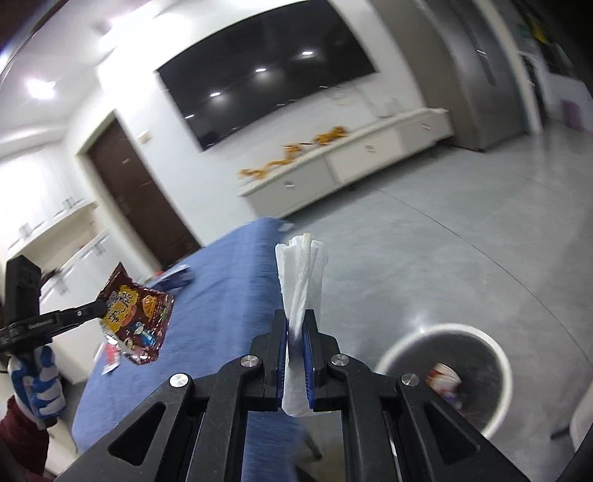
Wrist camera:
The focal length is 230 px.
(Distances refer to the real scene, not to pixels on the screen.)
pixel <129, 328> distance from pixel <115, 136> = 9.3 feet
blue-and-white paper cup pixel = No blue-and-white paper cup in view
depth reading for the white tissue @ <302, 267> = 0.4 feet
